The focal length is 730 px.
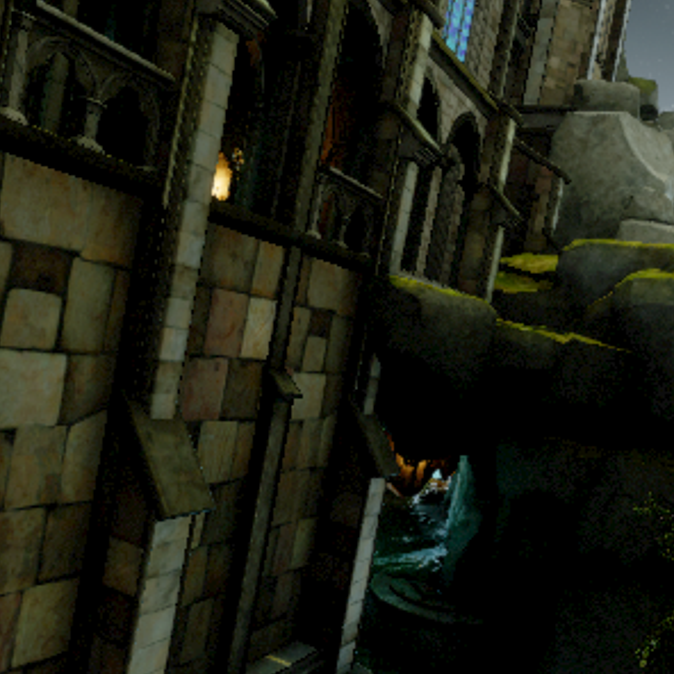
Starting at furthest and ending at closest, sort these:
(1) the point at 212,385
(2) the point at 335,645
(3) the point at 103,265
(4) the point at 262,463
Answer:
(2) the point at 335,645, (4) the point at 262,463, (1) the point at 212,385, (3) the point at 103,265

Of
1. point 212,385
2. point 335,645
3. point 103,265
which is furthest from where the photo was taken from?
point 335,645

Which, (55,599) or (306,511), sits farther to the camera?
(306,511)

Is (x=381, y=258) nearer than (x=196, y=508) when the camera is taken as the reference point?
No

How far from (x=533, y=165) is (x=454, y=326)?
16013 mm

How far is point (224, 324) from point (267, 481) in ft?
10.0

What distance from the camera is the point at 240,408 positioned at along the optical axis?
12.6 m

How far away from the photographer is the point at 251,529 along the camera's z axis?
12871 mm

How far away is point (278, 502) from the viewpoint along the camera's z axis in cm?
1407

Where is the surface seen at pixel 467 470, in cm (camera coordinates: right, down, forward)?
(423, 430, 2275)

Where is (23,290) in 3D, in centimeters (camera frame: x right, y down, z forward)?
(-357, -51, 893)

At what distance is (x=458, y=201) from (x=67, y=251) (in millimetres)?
19463

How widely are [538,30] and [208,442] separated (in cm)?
2455

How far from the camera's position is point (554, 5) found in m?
29.1

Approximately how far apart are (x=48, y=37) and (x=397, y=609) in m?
16.6

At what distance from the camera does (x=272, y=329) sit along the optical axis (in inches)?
513

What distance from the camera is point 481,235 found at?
20435mm

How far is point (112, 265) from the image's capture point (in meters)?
9.94

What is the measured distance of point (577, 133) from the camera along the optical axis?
27313mm

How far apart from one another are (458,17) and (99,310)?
22800 mm

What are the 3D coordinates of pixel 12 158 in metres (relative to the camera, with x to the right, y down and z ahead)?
(-3.52, -1.94, 8.59)

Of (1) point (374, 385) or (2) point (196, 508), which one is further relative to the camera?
(1) point (374, 385)

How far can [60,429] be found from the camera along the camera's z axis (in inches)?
379
